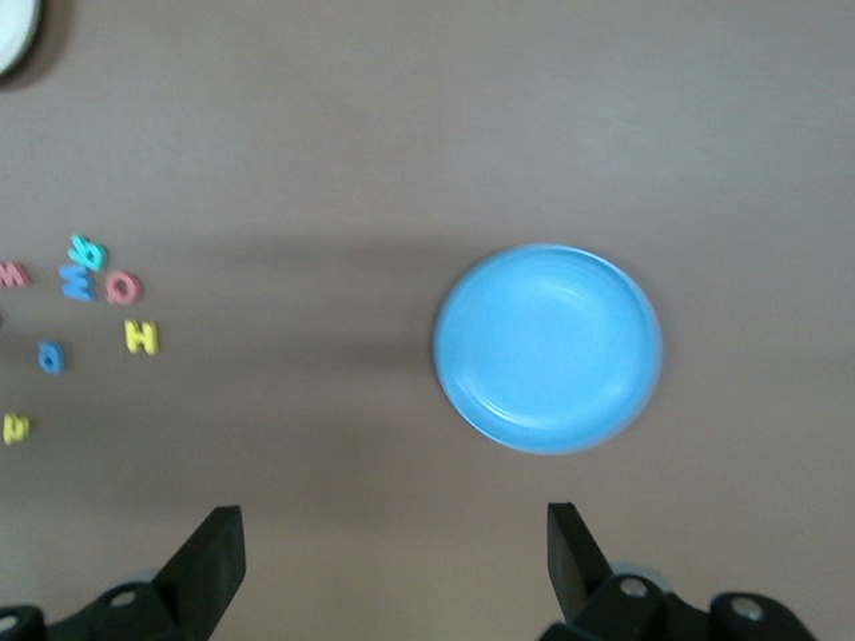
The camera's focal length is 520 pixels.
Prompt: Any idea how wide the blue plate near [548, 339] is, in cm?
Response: approximately 20.3 cm

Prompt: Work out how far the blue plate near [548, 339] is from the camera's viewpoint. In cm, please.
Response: approximately 48.6 cm

